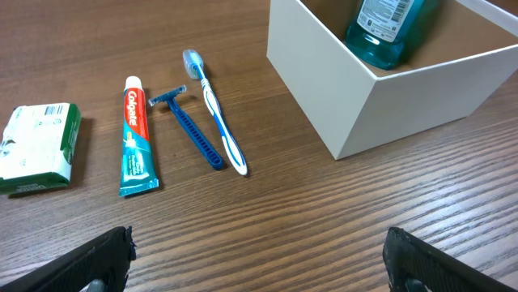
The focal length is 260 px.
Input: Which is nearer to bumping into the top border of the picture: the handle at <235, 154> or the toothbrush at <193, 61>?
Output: The toothbrush
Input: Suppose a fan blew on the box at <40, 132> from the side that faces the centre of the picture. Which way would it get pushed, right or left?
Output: Left
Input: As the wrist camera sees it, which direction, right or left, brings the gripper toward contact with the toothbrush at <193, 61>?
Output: Left
